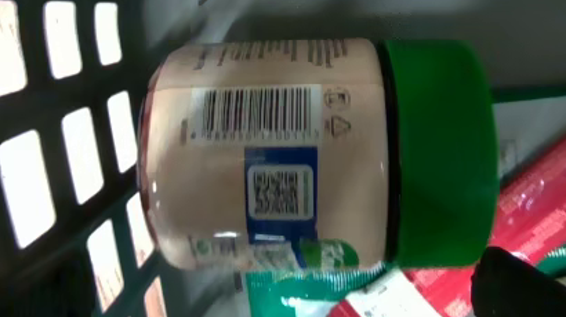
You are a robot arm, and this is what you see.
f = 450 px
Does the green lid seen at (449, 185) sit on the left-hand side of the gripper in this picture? No
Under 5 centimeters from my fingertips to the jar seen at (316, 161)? Yes
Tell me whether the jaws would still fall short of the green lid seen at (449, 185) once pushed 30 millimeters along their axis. No
